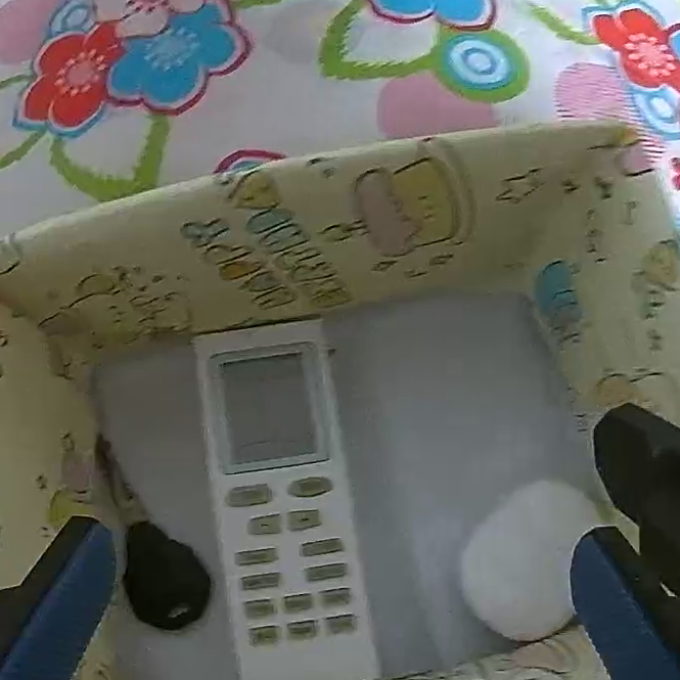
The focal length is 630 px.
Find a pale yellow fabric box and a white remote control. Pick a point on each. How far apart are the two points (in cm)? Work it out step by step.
Pale yellow fabric box: pixel (436, 182), depth ≈ 15.6 cm
White remote control: pixel (282, 489), depth ≈ 19.2 cm
Offset across the image ≈ 9.6 cm
Depth offset = 19.2 − 15.6 = 3.6 cm
Distance = √(offset across the image² + depth offset²) = √(9.6² + 3.6²) = 10.3 cm
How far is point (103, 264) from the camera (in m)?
0.16
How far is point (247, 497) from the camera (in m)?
0.19
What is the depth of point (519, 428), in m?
0.22
